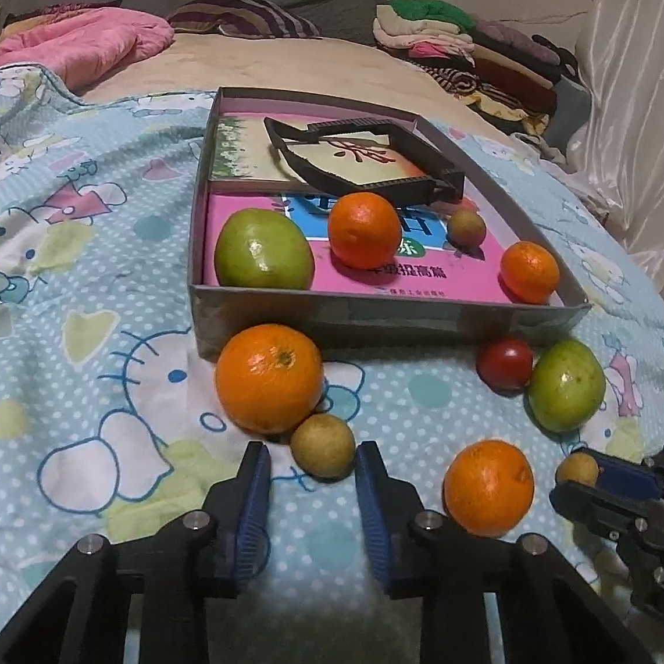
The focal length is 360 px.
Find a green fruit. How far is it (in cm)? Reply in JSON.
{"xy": [263, 250], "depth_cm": 12.9}
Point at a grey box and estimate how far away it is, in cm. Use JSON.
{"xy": [376, 317], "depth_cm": 14.2}
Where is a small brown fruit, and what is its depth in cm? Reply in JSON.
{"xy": [466, 228], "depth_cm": 21.1}
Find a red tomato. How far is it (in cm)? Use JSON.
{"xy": [504, 363], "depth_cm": 16.2}
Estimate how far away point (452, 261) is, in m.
0.211
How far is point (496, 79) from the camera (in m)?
1.100
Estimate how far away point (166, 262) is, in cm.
16.0
